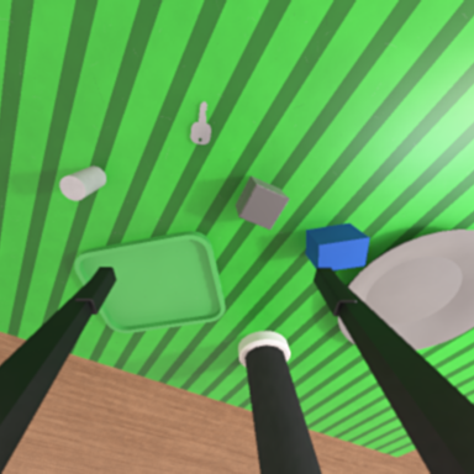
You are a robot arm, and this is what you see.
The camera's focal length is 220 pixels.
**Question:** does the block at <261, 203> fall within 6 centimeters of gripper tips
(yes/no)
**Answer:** no

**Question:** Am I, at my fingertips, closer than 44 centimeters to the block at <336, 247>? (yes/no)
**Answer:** yes

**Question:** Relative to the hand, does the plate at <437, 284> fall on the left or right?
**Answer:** right

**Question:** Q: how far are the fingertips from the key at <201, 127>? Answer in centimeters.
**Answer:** 18.1 centimeters

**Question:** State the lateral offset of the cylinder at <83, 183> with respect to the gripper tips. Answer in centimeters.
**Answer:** left by 13.0 centimeters

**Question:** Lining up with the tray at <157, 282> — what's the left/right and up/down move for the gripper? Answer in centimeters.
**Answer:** left by 8.4 centimeters; down by 14.9 centimeters

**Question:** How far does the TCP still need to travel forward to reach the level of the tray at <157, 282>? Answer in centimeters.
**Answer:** 16.3 centimeters

